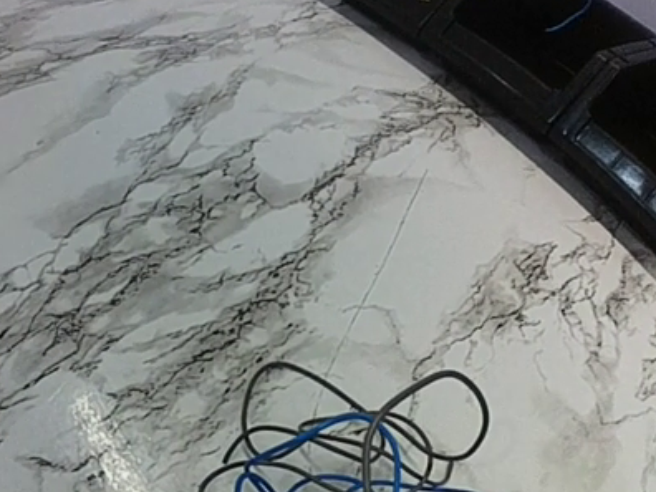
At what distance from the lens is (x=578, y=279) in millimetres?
296

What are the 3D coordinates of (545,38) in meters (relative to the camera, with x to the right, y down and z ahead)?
(0.206, -0.195, 0.477)

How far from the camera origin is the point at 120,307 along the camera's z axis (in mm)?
225

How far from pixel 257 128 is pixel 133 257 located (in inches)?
4.62

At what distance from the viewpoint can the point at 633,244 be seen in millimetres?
329

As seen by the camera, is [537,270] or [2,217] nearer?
[2,217]

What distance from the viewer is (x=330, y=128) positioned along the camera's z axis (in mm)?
334

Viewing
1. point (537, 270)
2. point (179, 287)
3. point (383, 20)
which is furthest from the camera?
point (383, 20)

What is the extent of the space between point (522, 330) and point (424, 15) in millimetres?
247

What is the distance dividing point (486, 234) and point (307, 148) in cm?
11.1

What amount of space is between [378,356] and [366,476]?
0.054 metres

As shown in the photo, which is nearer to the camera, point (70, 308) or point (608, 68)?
point (70, 308)

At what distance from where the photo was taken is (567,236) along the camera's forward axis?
31.8cm

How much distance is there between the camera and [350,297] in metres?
0.253

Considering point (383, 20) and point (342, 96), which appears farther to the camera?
point (383, 20)

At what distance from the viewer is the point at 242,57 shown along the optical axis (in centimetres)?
37.2

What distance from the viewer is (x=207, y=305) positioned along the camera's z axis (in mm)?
235

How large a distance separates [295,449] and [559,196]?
0.240 meters

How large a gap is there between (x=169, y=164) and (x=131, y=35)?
150mm

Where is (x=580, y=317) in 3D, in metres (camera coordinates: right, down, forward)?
(0.135, 0.036, 0.277)

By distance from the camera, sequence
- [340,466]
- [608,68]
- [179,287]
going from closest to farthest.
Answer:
[340,466] → [179,287] → [608,68]

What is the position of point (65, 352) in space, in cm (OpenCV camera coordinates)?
(-10.6, 4.2, 20.6)

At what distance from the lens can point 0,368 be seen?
194 millimetres
